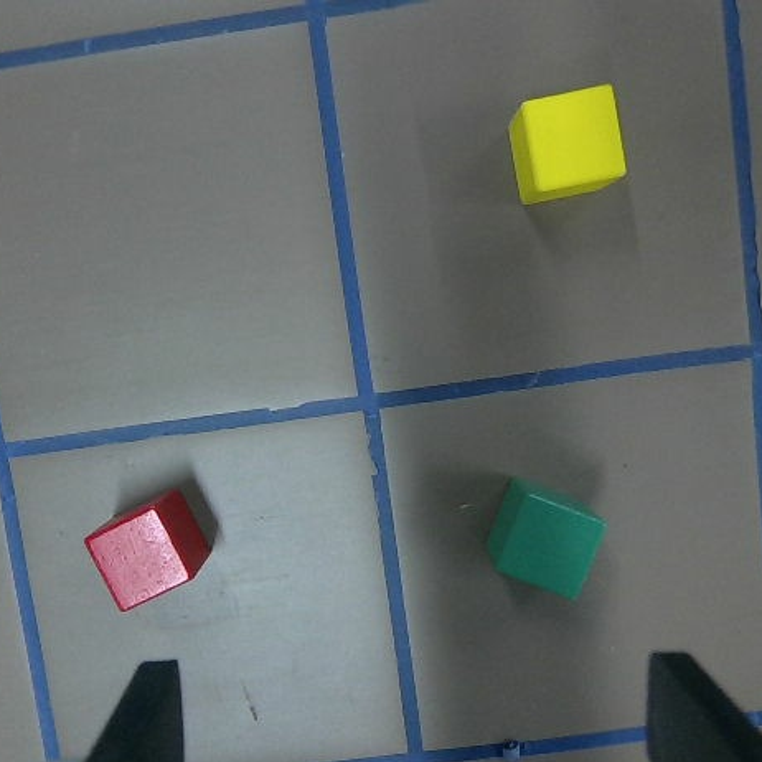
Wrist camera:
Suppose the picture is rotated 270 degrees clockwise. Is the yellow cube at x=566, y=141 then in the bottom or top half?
top
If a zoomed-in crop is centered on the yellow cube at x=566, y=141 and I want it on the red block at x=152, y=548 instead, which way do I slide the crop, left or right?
left
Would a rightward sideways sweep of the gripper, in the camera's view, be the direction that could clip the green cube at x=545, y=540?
yes
